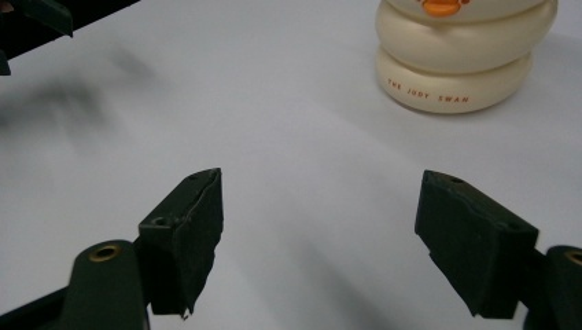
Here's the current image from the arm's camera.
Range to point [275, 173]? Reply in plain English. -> Point [275, 173] sits 20.5 cm from the camera.
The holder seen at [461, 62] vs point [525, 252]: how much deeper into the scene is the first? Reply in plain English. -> The distance from the camera to the holder seen at [461, 62] minus the distance to point [525, 252] comes out to 10.6 cm.
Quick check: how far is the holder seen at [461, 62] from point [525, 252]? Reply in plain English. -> distance from the holder seen at [461, 62] to point [525, 252] is roughly 14.0 cm
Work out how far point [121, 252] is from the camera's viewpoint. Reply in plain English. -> The camera sees point [121, 252] at a depth of 6.3 cm.
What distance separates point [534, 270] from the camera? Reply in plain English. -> Point [534, 270] lies at roughly 6.3 cm from the camera.
